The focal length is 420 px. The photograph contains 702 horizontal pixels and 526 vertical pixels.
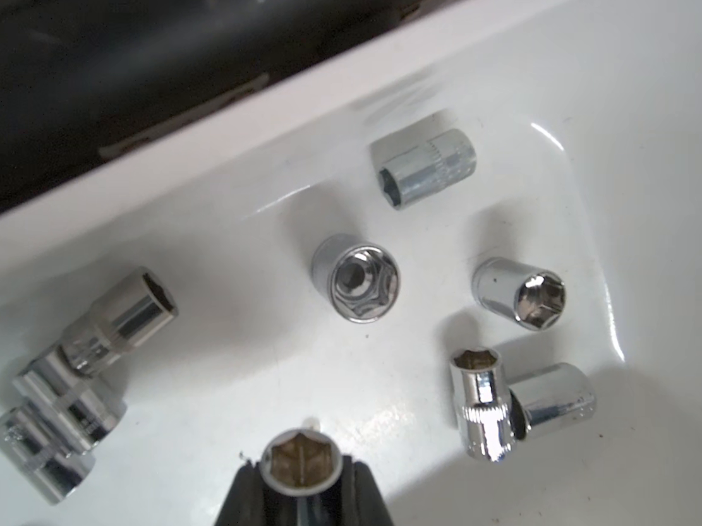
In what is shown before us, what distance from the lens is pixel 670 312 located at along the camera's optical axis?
0.132 m

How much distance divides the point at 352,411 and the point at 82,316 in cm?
8.1

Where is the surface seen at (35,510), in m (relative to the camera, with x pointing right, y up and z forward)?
(-0.086, -0.063, 0.110)

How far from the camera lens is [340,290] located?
10.9cm

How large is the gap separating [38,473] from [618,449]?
0.583 ft

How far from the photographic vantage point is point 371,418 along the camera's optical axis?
13.7 centimetres

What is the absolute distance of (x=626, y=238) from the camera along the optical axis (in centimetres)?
12.9

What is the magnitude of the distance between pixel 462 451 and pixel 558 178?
8.7 centimetres

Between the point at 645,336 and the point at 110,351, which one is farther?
the point at 645,336

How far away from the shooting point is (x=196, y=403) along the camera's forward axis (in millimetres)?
119

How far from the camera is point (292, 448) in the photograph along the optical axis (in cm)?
8.6

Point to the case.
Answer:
(33, 14)

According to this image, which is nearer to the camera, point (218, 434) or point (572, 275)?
point (218, 434)

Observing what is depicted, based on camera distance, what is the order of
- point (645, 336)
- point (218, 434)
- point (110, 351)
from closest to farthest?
point (110, 351)
point (218, 434)
point (645, 336)

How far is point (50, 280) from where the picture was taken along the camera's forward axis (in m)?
0.097

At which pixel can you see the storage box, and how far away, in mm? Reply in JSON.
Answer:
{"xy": [689, 47], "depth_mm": 84}

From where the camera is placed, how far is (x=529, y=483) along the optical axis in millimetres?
159

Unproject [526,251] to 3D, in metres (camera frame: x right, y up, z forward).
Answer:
(0.054, 0.004, 0.142)

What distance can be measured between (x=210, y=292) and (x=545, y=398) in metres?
0.106
